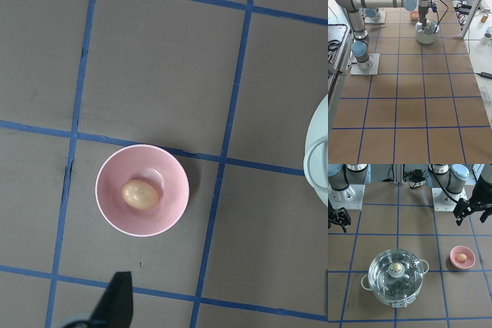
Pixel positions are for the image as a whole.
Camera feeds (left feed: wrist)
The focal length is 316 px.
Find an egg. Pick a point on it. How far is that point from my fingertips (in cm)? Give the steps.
Where the fingertips would meet: pixel (226, 278), depth ≈ 16.0 cm
Egg: pixel (140, 194), depth ≈ 47.7 cm
Ahead = object depth - fingertip depth = 47.7 - 16.0 = 31.7 cm
Right of the fingertips ≈ -10.6 cm
Down from the fingertips ≈ -1.2 cm
Straight-line distance = √(ahead² + right² + down²) = √(31.7² + (-10.6)² + (-1.2)²) = 33.4 cm
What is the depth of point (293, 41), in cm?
49.4
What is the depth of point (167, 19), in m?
0.49
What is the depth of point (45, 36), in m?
0.49
